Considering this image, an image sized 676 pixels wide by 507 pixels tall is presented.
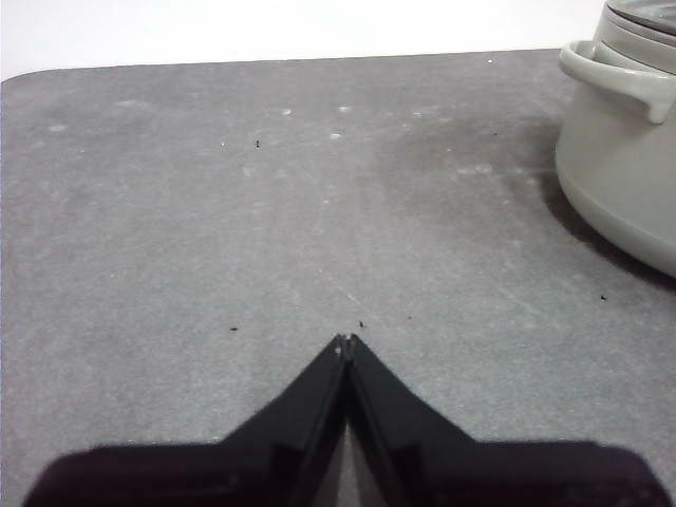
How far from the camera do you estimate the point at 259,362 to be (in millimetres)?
253

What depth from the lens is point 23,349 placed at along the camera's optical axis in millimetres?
262

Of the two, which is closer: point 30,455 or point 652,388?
point 30,455

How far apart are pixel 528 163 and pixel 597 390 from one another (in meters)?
0.244

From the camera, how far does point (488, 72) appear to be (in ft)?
2.081

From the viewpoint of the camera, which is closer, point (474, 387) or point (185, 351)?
point (474, 387)

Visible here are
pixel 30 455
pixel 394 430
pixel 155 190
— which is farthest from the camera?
pixel 155 190

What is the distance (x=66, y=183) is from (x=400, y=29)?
500mm

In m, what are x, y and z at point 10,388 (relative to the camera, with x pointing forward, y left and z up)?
(0.242, 0.169, -0.068)

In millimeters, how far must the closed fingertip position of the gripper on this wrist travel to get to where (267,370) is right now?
136

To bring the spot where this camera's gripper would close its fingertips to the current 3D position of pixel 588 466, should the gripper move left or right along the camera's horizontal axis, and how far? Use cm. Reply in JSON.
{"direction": "right", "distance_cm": 2.6}

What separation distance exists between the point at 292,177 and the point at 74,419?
0.811 feet

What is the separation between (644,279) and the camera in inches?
11.93

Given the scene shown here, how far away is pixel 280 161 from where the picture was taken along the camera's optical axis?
43.5 centimetres

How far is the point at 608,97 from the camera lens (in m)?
0.278

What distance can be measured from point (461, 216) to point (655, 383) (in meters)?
0.168

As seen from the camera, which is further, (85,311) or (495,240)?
(495,240)

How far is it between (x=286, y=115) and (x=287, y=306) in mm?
299

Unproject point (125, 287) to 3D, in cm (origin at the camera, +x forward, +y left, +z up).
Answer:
(30.0, 13.8, -2.1)

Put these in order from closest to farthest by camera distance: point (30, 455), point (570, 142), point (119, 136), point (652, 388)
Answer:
point (30, 455) < point (652, 388) < point (570, 142) < point (119, 136)

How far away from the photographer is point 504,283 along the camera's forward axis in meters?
0.301

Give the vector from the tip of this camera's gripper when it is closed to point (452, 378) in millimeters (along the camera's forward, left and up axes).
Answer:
(121, -53, -34)

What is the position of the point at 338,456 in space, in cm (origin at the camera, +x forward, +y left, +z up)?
(11.0, 0.2, -4.6)

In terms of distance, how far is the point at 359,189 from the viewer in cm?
39.4

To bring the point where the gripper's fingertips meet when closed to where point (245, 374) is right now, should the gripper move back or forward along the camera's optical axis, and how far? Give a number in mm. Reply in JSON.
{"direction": "forward", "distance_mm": 124}

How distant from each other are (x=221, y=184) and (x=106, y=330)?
167 millimetres

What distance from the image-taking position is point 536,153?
443 mm
